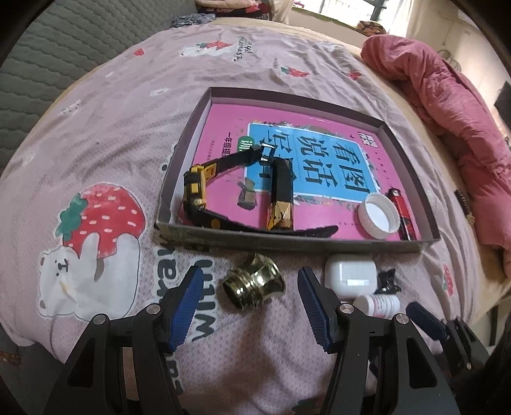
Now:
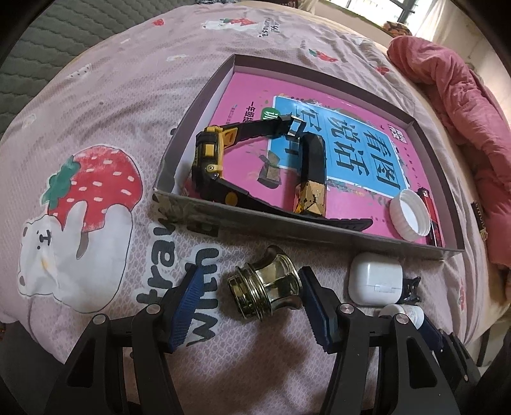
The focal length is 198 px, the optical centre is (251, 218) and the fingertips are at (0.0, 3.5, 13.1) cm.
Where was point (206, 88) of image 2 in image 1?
[188, 125]
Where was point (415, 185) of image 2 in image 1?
[386, 186]
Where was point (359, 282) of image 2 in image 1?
[333, 280]
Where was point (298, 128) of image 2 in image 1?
[270, 153]
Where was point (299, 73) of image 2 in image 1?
[270, 98]
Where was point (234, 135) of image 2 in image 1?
[214, 169]
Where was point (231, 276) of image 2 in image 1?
[226, 277]
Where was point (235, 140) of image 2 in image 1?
[215, 173]
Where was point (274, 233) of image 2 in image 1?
[253, 246]
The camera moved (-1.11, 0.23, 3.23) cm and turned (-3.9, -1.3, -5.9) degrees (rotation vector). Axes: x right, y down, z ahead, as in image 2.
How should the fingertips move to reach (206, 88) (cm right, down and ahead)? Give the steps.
Match in image 1: (188, 125)
Lens distortion: too large to triangulate
Depth by eye ≈ 14.4 cm
Right of the camera ≈ -4.0 cm
Down from the camera ≈ -11.6 cm
Offset = (right, down, depth) − fingertips = (-4.0, -11.6, 14.4) − (0.0, 3.5, 13.1) = (-4.0, -15.1, 1.3) cm
Is that point where the fingertips would close? no
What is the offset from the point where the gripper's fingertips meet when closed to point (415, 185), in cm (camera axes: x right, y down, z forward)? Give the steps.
Match in image 1: (386, 186)
Lens distortion: too large to triangulate
Depth by eye ≈ 17.4 cm
Right of the camera ≈ 19.7 cm
Down from the camera ≈ -4.0 cm
Offset = (right, down, depth) − fingertips = (19.7, -4.0, 17.4) − (0.0, 3.5, 13.1) = (19.7, -7.5, 4.3) cm
Is that point where the fingertips would close? no
